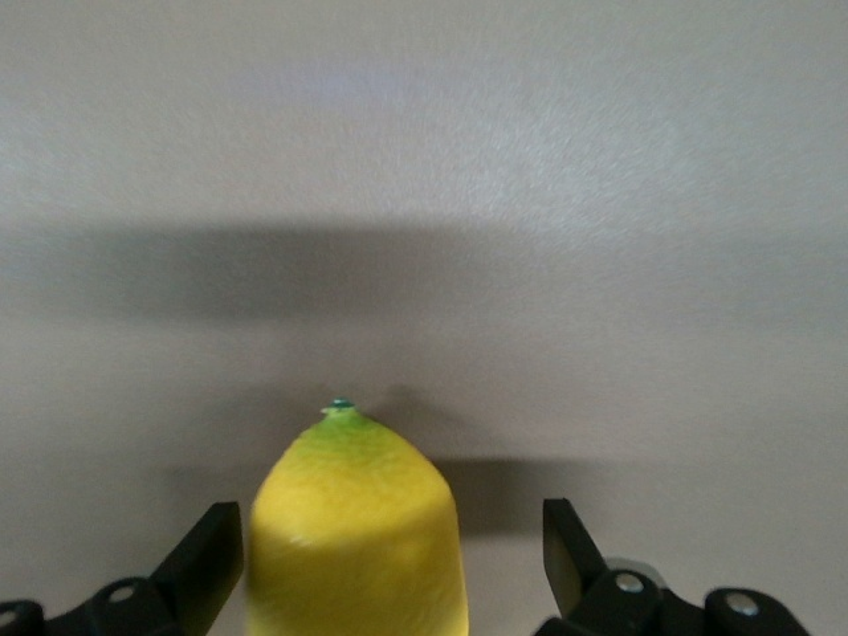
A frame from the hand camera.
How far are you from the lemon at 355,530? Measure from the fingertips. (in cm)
4.6 centimeters
